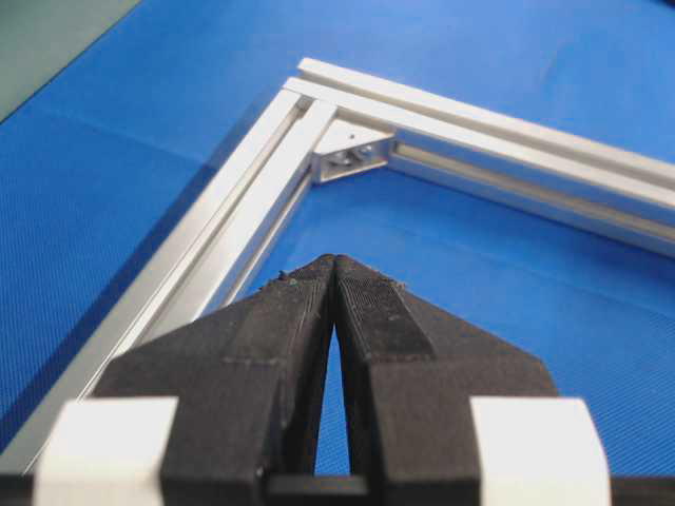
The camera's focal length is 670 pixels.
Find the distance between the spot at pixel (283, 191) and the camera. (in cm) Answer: around 27 centimeters
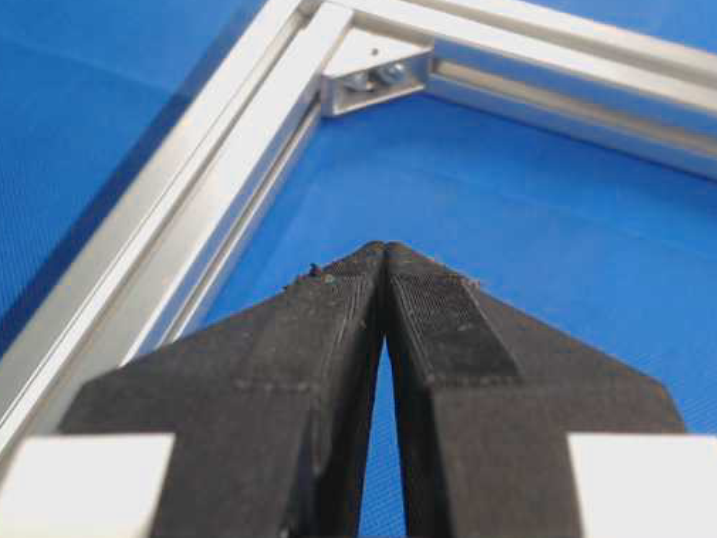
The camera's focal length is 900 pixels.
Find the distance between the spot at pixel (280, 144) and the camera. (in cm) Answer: around 27 centimeters
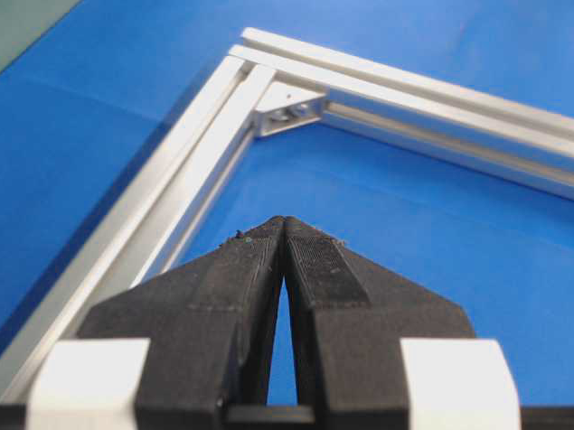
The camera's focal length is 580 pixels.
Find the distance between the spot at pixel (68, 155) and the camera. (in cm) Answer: around 29 centimeters
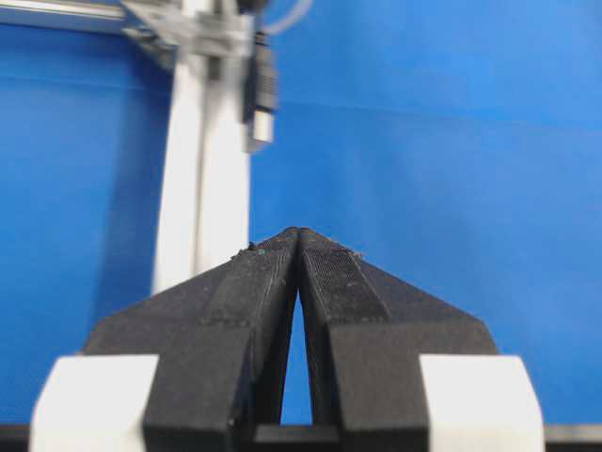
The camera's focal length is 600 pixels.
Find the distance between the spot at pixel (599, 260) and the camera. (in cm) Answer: around 27 centimeters
